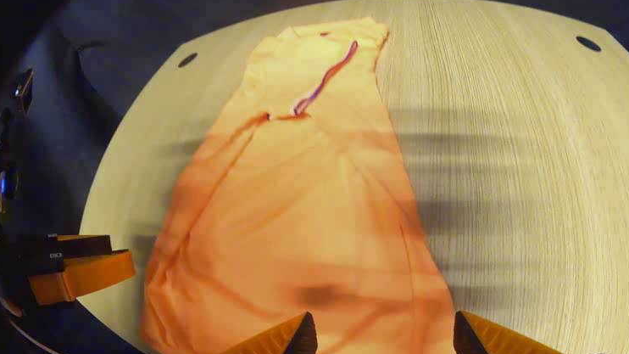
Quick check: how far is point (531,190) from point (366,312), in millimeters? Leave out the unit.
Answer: 186
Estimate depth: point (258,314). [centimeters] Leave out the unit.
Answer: 19.8
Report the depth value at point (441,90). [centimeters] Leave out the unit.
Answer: 27.0
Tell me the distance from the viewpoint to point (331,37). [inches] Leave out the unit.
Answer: 14.4
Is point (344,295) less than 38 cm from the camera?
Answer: yes
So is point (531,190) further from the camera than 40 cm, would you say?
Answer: no
